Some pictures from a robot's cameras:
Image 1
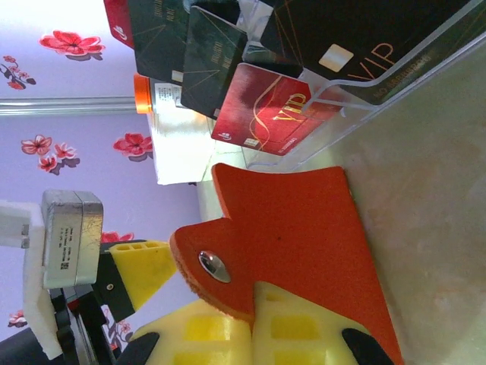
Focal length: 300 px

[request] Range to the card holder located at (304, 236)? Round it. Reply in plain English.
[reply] In camera coordinates, the card holder located at (304, 236) has a depth of 12 cm.
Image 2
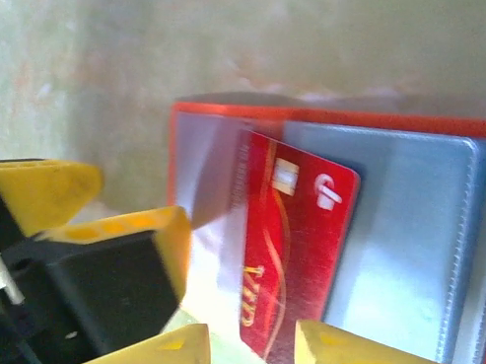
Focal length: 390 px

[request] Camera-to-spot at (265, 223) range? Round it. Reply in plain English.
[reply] The depth of the spot at (265, 223) is 15 cm.
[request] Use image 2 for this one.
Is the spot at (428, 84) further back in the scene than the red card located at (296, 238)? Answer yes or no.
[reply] No
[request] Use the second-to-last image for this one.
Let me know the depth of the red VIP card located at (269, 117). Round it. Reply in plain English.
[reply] Along the camera's viewing axis, the red VIP card located at (269, 117) is 16 cm out.
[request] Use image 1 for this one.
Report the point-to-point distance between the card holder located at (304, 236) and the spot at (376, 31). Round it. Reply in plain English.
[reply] The real-world distance between the card holder located at (304, 236) and the spot at (376, 31) is approximately 8 cm.
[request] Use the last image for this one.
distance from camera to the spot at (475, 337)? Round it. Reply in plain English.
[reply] The spot at (475, 337) lies at roughly 11 cm from the camera.
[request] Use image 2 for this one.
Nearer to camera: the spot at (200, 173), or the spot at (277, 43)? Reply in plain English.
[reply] Depth-wise, of the spot at (200, 173) and the spot at (277, 43), the nearer is the spot at (277, 43).
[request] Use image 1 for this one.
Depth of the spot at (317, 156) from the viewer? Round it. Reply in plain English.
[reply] Seen from the camera, the spot at (317, 156) lies at a depth of 17 cm.
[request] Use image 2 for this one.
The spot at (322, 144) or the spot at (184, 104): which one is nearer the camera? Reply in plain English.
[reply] Looking at the spot at (322, 144) and the spot at (184, 104), what sits nearer the lens is the spot at (322, 144).
